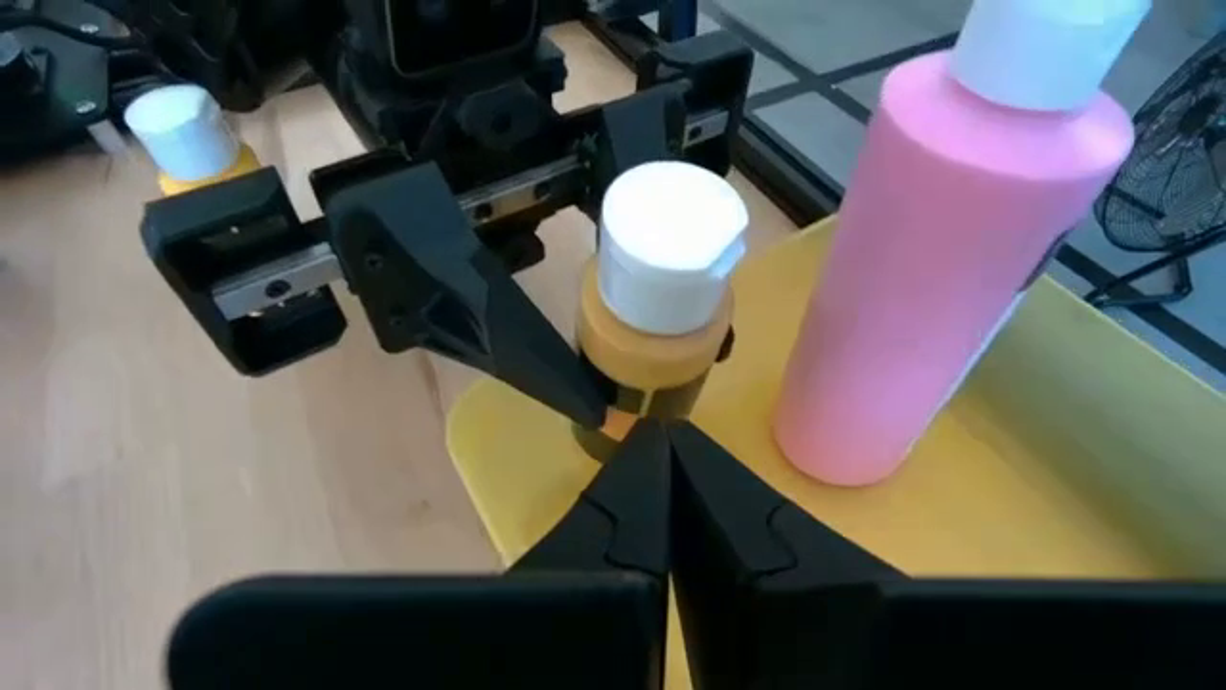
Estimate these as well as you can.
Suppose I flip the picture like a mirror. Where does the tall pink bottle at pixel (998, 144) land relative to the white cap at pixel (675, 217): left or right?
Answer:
left
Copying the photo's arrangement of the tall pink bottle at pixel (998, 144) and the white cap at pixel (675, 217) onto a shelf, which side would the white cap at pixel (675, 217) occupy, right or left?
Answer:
left
